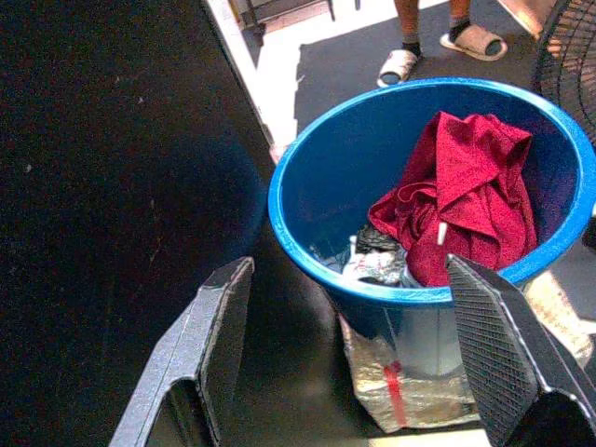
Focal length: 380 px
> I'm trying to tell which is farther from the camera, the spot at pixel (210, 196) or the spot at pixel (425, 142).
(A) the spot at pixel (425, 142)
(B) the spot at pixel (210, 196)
(A)
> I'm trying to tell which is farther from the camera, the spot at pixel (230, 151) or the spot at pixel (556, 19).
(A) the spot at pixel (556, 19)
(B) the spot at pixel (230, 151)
(A)
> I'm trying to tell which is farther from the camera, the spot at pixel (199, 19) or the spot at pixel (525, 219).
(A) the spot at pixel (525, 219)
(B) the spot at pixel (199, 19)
(A)
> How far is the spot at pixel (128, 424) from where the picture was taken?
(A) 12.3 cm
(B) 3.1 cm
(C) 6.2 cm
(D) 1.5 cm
(C)
